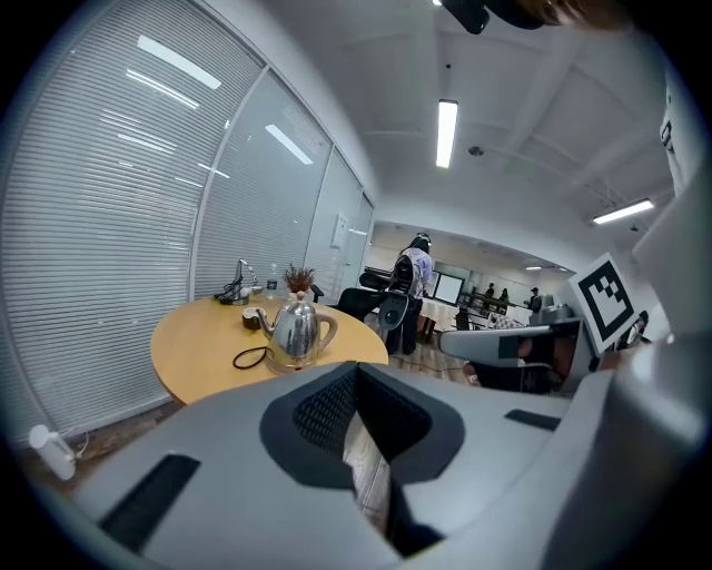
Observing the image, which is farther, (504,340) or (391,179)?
(391,179)

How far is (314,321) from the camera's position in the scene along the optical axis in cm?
47.0

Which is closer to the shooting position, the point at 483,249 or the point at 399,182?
the point at 399,182

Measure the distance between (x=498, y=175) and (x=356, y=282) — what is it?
147.66 inches

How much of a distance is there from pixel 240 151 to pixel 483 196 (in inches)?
159.42

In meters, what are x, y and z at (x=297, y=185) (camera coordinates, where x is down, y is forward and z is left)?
(-0.864, 1.320, 0.523)

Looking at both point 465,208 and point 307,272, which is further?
point 465,208

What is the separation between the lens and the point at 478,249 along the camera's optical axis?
390.1 cm

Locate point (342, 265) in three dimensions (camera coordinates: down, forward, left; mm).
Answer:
(-275, 2649, 233)

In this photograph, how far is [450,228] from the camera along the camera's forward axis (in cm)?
312.9

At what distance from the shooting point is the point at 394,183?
11.092 feet

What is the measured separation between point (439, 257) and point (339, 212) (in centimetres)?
330.5

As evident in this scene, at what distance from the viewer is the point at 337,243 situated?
7.598 ft

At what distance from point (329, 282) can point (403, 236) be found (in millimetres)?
2556

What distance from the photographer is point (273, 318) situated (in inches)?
29.67

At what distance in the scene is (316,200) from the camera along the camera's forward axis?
64.42 inches

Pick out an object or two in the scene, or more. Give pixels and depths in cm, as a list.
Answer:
- kettle (298, 333): 42.9 cm

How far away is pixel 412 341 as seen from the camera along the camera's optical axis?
2115 millimetres
